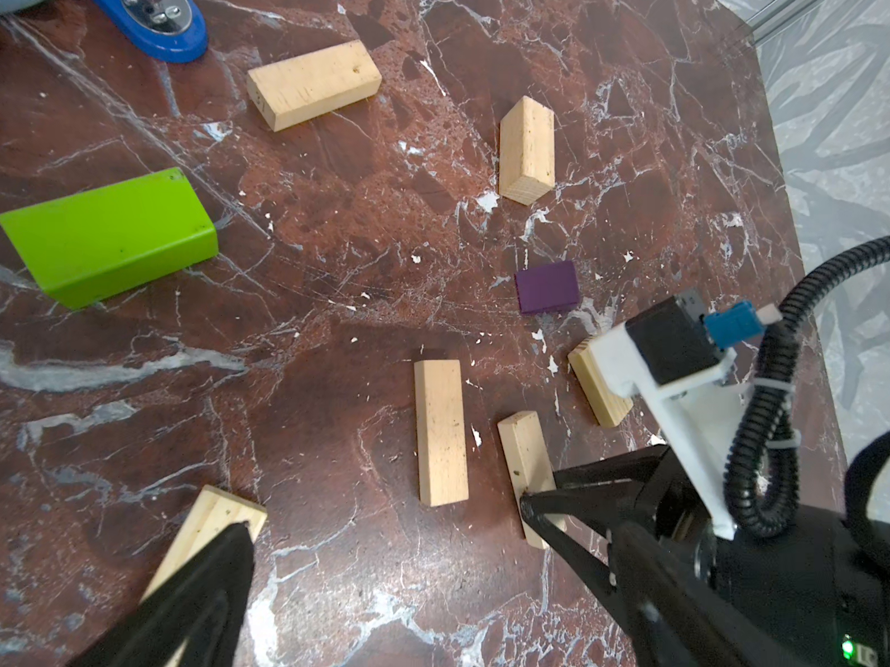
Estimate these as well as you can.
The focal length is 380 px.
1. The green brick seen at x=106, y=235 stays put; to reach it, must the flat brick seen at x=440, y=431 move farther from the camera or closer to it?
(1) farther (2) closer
2
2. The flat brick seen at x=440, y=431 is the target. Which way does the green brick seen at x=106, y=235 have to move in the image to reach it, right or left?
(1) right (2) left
1
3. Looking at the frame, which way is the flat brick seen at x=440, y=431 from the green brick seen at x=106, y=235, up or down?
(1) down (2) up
1
